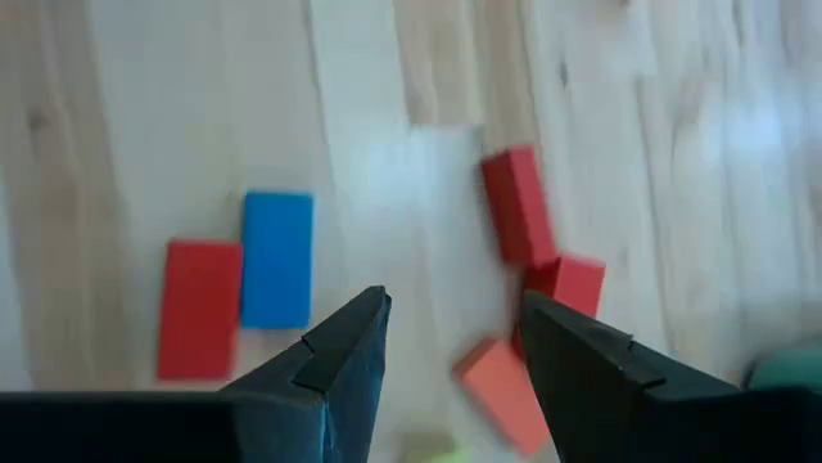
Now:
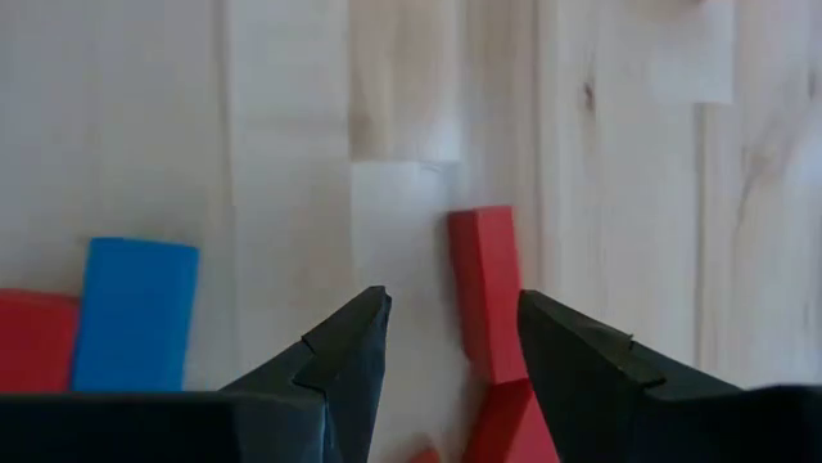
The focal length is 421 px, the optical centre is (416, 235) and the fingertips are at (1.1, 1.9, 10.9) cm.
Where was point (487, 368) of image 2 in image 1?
[526, 258]
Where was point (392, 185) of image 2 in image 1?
[440, 143]
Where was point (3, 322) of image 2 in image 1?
[194, 260]
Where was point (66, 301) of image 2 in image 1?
[232, 245]
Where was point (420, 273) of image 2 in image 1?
[464, 205]
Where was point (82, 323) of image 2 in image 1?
[247, 258]
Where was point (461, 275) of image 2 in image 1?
[496, 201]
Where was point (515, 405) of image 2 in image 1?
[549, 282]
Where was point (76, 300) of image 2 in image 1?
[239, 244]
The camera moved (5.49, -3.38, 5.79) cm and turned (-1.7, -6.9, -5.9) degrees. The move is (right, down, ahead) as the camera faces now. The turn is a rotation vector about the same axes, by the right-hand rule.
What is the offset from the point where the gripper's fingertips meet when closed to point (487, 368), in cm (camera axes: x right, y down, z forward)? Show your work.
In image 1: (526, 258)
Lens distortion: small
Corrected for the turn = (526, 258) rotated by (1.7, 6.9, 5.9) degrees = (579, 260)
Disparity in y = 260 - 368 = -108 px
Pixels from centre = 260 - 235 = 25 px
Depth = (focal length * move down - pixels from centre * move ahead) / disparity = (421 * (-3.38) - 25 * 5.79) / (-108) = (-1422.98 - 144.75) / (-108) = -1567.73 / (-108) = 14.5 cm
Right of the camera = (x - centre x) * depth / focal length = (487 - 416) * 14.5 / 421 = 2.4 cm
Down from the camera = (y - centre y) * depth / focal length = (368 - 235) * 14.5 / 421 = 4.6 cm
From the fingertips = (right, down, depth) - fingertips = (2.4, 4.6, 14.5) - (1.1, 1.9, 10.9) = (1.3, 2.7, 3.6) cm
If I closed now, would that point be between the fingertips? no
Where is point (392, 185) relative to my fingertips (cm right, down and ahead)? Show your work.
In image 1: (440, 143)
Lens distortion: small
Corrected for the turn = (440, 143) rotated by (1.7, 6.9, 5.9) degrees = (502, 134)
Disparity in x = 502 - 392 = 110 px
Pixels from centre = 502 - 416 = 86 px
Depth = (focal length * move right - pixels from centre * move ahead) / disparity = (421 * 5.49 - 86 * 5.79) / 110 = (2311.29 - 497.94) / 110 = 1813.35 / 110 = 16.5 cm
Right of the camera = (x - centre x) * depth / focal length = (392 - 416) * 16.5 / 421 = -0.9 cm
Down from the camera = (y - centre y) * depth / focal length = (185 - 235) * 16.5 / 421 = -2.0 cm
From the fingertips = (right, down, depth) - fingertips = (-0.9, -2.0, 16.5) - (1.1, 1.9, 10.9) = (-2.0, -3.9, 5.6) cm
If I closed now, would that point be between the fingertips? no
